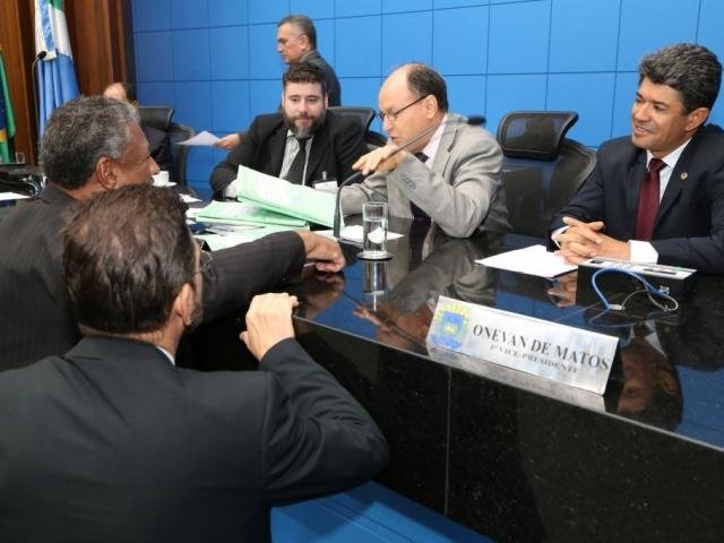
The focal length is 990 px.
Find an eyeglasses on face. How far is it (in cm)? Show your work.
Location: (399, 111)
Edges: (380, 118), (429, 95)
Span in the image = √((429 − 380)² + (118 − 95)²) = 54 px
Real span ≈ 16.5 cm
Depth = focal length × real span / span in the image = 990 × 16.5 / 54 = 302.5 cm
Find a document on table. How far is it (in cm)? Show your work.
Location: (244, 215)
Edges: (198, 212), (306, 223)
Span in the image = √((306 − 198)² + (223 − 212)²) = 109 px
Real span ≈ 30.1 cm
Depth = focal length × real span / span in the image = 990 × 30.1 / 109 = 273.4 cm
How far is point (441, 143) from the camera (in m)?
2.96
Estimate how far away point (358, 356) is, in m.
1.98
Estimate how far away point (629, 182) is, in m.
2.75
